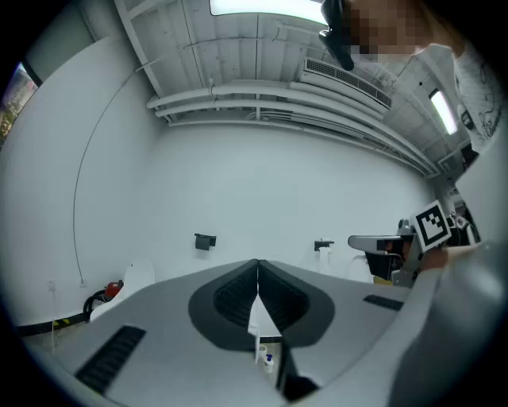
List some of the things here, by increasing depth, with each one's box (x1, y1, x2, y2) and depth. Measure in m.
- black wall bracket: [194, 234, 217, 250]; 0.958 m
- black wall bracket: [314, 240, 334, 251]; 1.028 m

